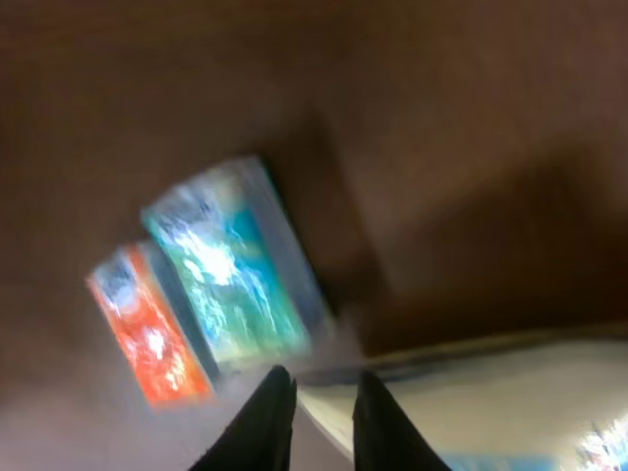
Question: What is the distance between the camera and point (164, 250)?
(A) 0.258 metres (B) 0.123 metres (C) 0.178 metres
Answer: C

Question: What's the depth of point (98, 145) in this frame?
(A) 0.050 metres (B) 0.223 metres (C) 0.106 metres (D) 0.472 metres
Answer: B

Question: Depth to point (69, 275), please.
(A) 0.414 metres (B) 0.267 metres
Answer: B

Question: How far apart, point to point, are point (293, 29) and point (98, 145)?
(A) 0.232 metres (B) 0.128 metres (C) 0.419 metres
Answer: B

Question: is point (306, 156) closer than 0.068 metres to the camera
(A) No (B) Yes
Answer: A

